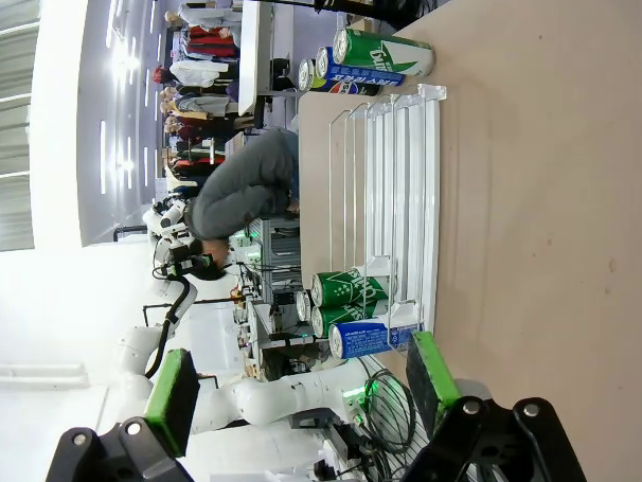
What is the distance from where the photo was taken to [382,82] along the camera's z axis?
1.826ft

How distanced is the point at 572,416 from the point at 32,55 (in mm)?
4466

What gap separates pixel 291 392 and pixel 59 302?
3.555 m

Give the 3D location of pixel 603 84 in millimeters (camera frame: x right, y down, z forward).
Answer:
(247, -138, 252)

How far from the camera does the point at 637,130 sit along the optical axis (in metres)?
0.229

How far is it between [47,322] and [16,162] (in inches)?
67.32

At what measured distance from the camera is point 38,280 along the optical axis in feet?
10.618

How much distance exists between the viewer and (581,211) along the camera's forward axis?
0.975 feet

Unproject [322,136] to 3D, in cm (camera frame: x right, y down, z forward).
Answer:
(0.4, -25.9, 93.1)

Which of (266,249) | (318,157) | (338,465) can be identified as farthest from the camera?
(266,249)

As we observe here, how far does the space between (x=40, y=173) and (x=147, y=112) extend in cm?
296.4

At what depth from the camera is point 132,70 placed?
466.2 cm

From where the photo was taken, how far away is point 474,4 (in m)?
0.387

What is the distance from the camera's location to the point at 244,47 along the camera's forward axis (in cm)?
187.9

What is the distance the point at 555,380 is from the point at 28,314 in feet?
14.742

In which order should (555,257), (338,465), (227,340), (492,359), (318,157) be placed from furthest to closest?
(227,340) → (338,465) → (318,157) → (492,359) → (555,257)

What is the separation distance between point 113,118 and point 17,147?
1.501 meters

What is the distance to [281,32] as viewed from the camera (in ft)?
13.647

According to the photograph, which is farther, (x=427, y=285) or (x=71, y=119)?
(x=71, y=119)

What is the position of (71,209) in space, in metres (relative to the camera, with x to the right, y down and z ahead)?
(-2.482, -0.326, 3.277)

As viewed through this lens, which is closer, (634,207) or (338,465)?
(634,207)

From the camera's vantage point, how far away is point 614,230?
0.262 m
